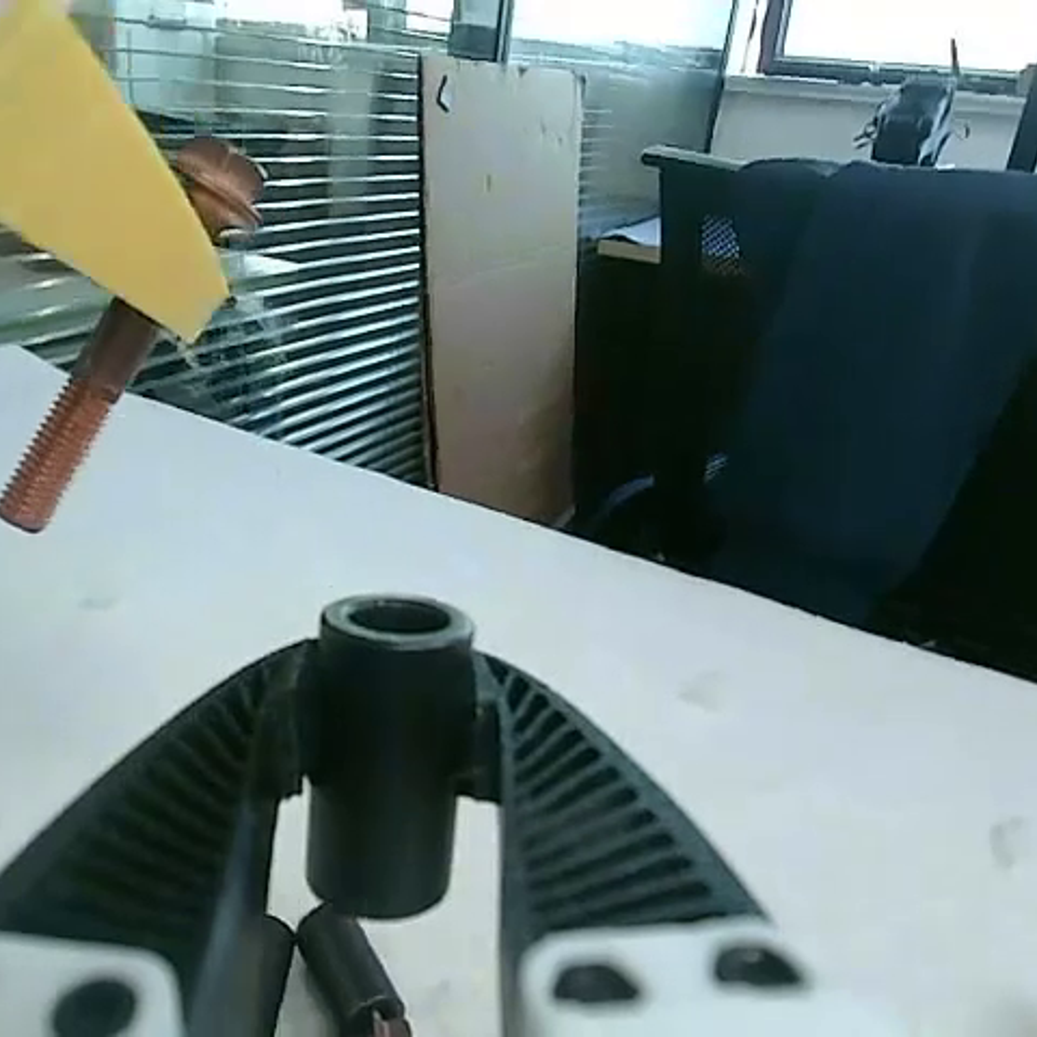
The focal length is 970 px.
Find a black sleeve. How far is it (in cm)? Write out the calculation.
Location: (394, 744)
Edges: (348, 912), (413, 597)
Span in the image = sqrt((413 - 348)^2 + (912 - 597)^2) = 322 px
True span ≈ 4.2 cm
Depth = focal length * true span / span in the image = 970 * 4.2 / 322 = 12.7 cm
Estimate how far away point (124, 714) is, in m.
0.352
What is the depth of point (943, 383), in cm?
59.3
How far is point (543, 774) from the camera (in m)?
0.104
